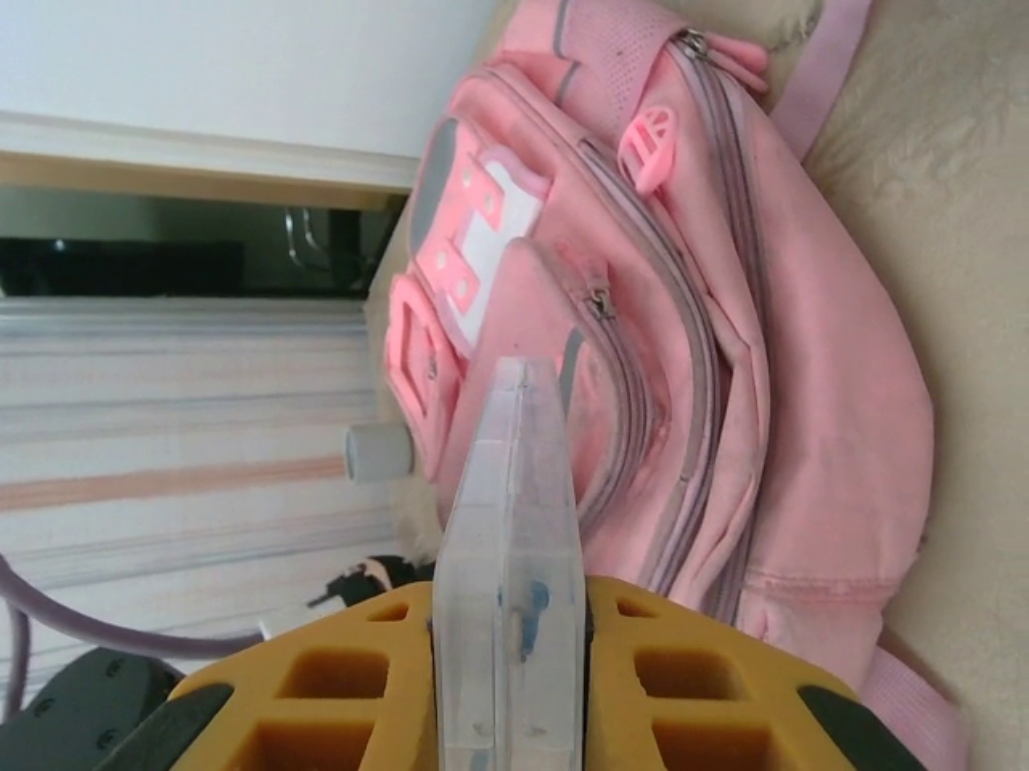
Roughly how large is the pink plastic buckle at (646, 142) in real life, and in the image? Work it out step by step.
Physical span ≈ 3.6 cm
Endpoints: (643, 195), (648, 110)
Span in the image = √((648 − 643)² + (195 − 110)²) = 85 px
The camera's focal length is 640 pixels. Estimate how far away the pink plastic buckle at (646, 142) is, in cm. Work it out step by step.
Depth = focal length × physical span / span in the image = 640 × 3.6 / 85 = 27.1 cm
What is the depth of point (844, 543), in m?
0.214
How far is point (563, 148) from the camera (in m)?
0.310
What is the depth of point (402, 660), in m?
0.068
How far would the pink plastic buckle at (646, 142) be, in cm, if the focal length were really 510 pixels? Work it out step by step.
Depth = focal length × physical span / span in the image = 510 × 3.6 / 85 = 21.6 cm
